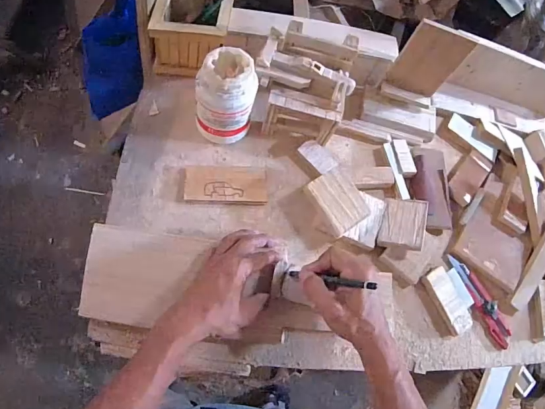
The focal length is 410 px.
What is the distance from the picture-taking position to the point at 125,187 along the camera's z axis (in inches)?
20.75

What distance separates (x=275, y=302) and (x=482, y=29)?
3.782 ft

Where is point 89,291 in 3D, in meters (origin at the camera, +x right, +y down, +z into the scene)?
(-0.229, 0.107, 0.462)

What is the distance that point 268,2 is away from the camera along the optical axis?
3.402ft

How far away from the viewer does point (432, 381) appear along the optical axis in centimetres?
143.1

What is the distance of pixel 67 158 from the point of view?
1.44 metres

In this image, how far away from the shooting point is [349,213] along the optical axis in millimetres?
532

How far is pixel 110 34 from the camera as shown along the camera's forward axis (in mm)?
638

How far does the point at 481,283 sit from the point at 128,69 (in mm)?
706

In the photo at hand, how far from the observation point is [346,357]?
0.50m

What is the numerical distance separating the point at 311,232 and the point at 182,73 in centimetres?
30.7

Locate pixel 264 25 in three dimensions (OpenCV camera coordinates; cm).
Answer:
(-1.6, -27.3, 57.7)

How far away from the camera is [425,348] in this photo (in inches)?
20.15

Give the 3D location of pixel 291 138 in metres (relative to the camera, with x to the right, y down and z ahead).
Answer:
(0.028, -0.097, 0.593)

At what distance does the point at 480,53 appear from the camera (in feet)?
1.98
